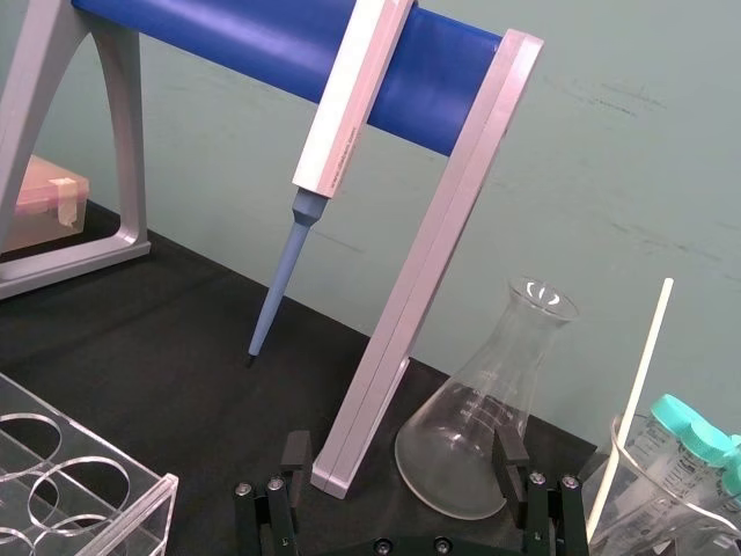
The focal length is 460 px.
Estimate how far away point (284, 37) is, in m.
0.26
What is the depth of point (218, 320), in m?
0.39
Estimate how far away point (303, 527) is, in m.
0.25
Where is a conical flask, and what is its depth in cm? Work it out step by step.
Pixel: (446, 440)
Endpoints: (435, 509), (525, 278)
Span in pixels = √((525 - 435)² + (509 - 278)²) = 248 px
Actual span ≈ 15.5 cm
Distance = focal length · actual span / span in pixels = 460 · 15.5 / 248 = 28.8 cm
